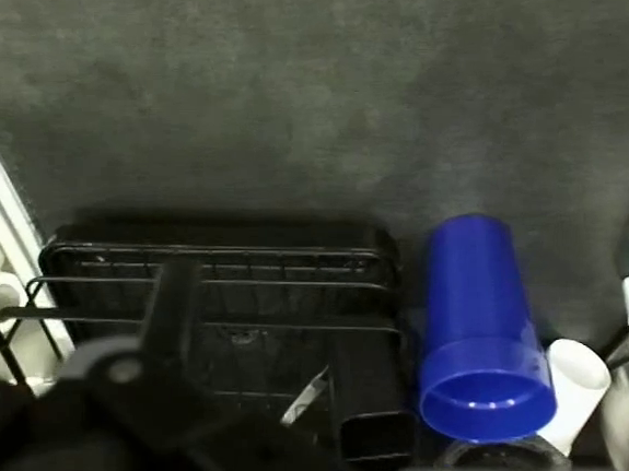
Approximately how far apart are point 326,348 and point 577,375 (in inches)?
9.20

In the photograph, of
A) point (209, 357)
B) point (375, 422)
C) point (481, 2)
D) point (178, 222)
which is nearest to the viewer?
point (481, 2)

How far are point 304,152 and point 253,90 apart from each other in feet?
0.210

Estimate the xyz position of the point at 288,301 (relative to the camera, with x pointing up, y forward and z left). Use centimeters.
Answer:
(-5.1, 63.4, 2.1)

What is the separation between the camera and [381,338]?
596 millimetres

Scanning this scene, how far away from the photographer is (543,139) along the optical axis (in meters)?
0.560

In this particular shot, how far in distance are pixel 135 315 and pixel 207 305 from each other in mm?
67

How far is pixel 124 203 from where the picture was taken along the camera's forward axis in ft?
2.068

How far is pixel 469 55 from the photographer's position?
514 millimetres

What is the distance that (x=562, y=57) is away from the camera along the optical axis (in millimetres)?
512

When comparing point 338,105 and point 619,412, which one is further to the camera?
point 619,412

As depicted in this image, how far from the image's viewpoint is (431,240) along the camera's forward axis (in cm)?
63.3

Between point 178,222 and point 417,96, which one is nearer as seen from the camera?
point 417,96

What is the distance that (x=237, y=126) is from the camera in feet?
1.854

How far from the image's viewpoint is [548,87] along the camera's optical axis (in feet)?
1.736

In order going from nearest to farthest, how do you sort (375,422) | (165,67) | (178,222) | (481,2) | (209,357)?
1. (481,2)
2. (165,67)
3. (375,422)
4. (178,222)
5. (209,357)

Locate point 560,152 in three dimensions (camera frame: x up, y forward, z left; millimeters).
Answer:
(58, 567, -171)

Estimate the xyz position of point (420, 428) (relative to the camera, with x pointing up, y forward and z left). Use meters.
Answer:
(-0.143, 0.605, -0.078)

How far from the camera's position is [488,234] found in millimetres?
610

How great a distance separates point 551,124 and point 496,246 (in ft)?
0.345

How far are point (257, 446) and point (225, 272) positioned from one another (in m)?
0.529

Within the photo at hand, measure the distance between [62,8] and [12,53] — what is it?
0.056 m
